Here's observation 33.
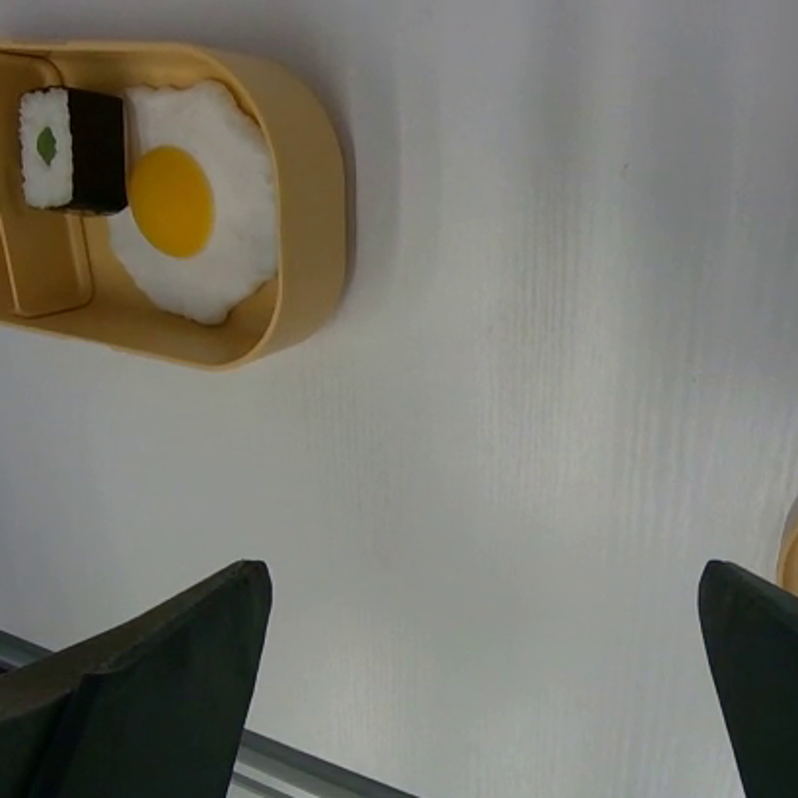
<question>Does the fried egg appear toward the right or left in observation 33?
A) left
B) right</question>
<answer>A)</answer>
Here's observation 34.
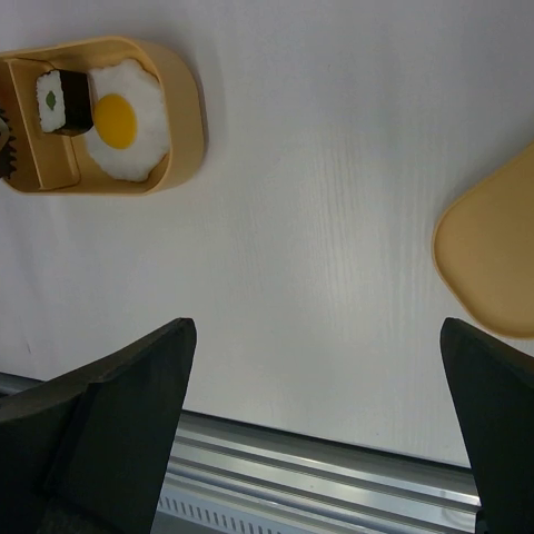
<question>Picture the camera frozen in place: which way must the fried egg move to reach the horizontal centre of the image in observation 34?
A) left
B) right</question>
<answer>B)</answer>
